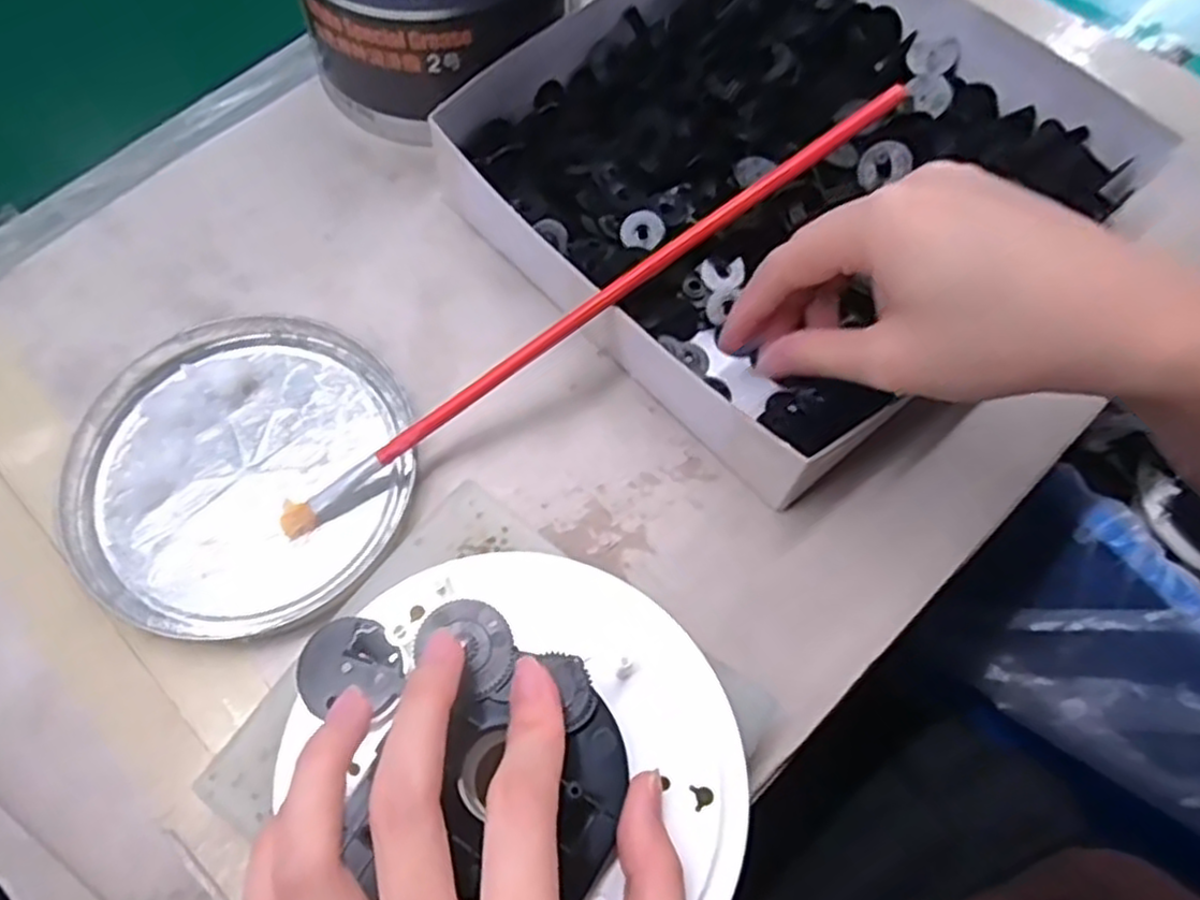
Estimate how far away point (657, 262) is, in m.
0.260
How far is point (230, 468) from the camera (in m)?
0.279
